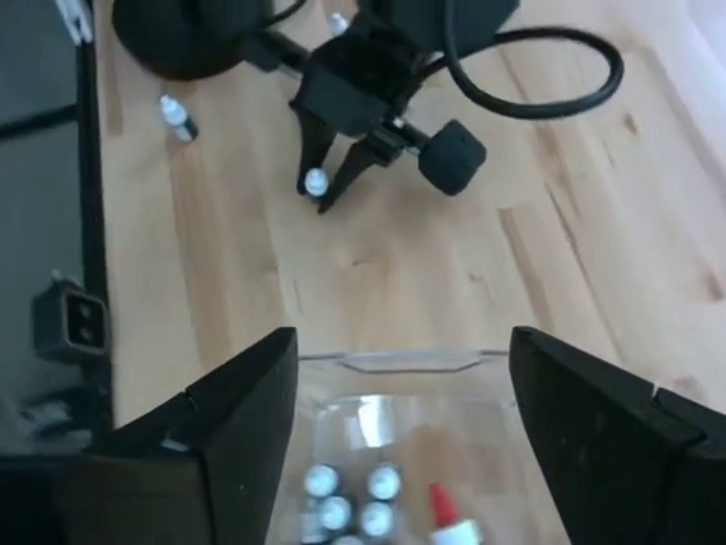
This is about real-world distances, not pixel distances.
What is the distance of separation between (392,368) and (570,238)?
0.544 feet

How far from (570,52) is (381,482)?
1.252 ft

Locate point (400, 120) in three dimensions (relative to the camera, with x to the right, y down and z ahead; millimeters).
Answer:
(26, -104, 337)

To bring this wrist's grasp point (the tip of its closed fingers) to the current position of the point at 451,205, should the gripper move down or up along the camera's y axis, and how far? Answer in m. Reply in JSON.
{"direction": "up", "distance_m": 0.071}

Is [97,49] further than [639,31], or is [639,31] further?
[97,49]

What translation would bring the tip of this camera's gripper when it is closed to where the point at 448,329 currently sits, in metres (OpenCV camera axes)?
(0.050, 0.023, 0.248)

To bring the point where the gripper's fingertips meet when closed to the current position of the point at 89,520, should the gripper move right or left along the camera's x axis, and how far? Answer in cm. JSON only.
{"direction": "left", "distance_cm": 3.2}

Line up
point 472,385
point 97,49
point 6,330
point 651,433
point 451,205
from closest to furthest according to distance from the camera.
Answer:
1. point 651,433
2. point 472,385
3. point 451,205
4. point 97,49
5. point 6,330

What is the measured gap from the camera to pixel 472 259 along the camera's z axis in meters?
0.372

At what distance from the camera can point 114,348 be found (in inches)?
15.03

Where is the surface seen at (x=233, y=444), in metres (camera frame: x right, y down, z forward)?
(-0.017, 0.022, 0.064)

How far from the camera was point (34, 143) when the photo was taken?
152.3cm

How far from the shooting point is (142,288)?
1.299 feet

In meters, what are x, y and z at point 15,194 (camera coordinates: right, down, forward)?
(-1.035, -0.232, 1.465)

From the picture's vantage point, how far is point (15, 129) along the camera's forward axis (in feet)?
5.090

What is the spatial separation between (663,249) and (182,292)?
367mm

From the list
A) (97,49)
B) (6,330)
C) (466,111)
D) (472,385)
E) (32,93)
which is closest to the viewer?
(472,385)

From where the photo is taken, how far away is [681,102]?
394 millimetres

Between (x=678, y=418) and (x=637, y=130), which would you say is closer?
(x=678, y=418)

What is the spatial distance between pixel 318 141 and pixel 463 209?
12.4 centimetres

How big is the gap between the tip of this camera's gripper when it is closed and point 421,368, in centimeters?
24.8

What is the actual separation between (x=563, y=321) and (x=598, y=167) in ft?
0.428

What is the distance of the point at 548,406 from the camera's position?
91 millimetres

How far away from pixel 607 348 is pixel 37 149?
1717 mm

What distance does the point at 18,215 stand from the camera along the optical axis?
1.436 meters

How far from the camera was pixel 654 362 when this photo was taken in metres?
0.333

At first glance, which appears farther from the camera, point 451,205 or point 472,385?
point 451,205
